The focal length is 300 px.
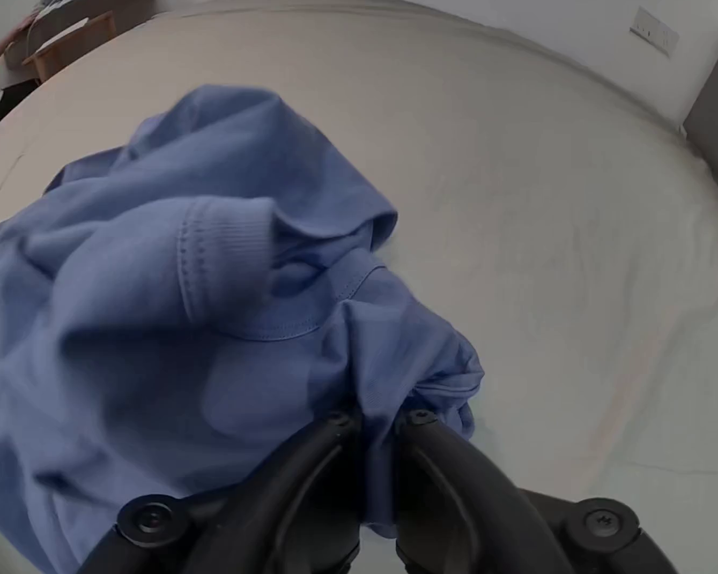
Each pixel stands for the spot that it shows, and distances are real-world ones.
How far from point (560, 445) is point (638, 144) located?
54.2cm

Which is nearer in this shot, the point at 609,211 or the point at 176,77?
the point at 609,211

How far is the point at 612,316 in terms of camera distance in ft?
0.526

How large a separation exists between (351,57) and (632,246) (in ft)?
1.343

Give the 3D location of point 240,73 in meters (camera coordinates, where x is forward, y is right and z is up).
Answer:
(0.300, -0.154, 0.262)

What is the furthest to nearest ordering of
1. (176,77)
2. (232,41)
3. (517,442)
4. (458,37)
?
1. (458,37)
2. (232,41)
3. (176,77)
4. (517,442)

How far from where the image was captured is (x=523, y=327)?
0.154 m

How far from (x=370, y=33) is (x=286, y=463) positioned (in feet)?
2.013

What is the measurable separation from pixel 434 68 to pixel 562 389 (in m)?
0.414

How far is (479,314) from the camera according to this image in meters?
0.157

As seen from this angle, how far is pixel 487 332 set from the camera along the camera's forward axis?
152 millimetres

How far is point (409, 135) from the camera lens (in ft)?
0.780

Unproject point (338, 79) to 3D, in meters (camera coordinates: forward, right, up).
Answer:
(0.292, -0.027, 0.235)

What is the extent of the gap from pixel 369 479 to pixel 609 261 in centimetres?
23.2

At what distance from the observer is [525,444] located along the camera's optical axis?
0.122 m

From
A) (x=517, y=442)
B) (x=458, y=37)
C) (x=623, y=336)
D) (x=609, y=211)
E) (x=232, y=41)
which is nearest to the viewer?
(x=517, y=442)

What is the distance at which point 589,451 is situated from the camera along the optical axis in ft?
0.387

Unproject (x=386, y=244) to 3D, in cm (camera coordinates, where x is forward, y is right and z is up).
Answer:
(17.6, 1.6, 2.5)

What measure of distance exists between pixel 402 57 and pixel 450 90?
120mm

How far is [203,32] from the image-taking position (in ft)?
1.446

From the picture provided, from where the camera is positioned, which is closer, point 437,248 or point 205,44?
point 437,248

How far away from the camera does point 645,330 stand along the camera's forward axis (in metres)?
0.155

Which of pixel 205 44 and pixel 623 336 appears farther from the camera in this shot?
pixel 205 44
